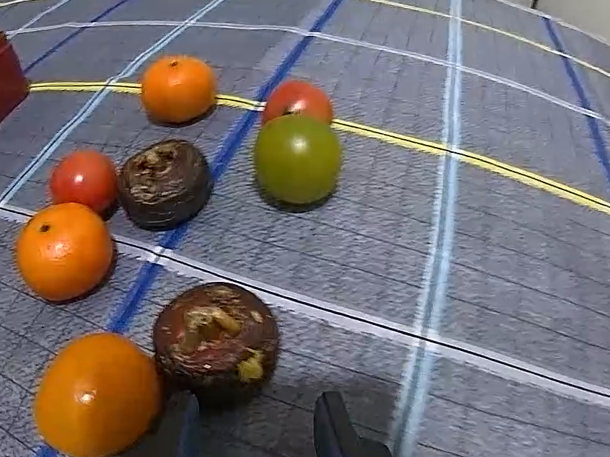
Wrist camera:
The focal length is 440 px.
If the robot picked up the orange at <99, 393>, which horizontal direction would it need to carry it to reach the dark brown mottled round fruit at <215, 339>?
(A) right
(B) left
=> (A)
Does the orange at <99, 393> appear to the left or to the right of the green tomato at <295, 150> in the frame?
(A) right
(B) left
=> (B)
Is a gripper opening of 0.02 m wide enough to fit around the dark brown mottled round fruit at <215, 339>?
(A) Yes
(B) No
=> (B)
Considering only the image's vertical axis, to reach the orange at <99, 393>, which way does the green tomato at <295, 150> need to move?
(A) down
(B) up
=> (A)
To reach the dark brown mottled round fruit at <215, 339>, which vertical direction in the picture must the green tomato at <295, 150> travel?
(A) down
(B) up
=> (A)
Is the 0.02 m opening of the gripper wide enough for the green tomato at <295, 150>?
(A) No
(B) Yes
=> (A)
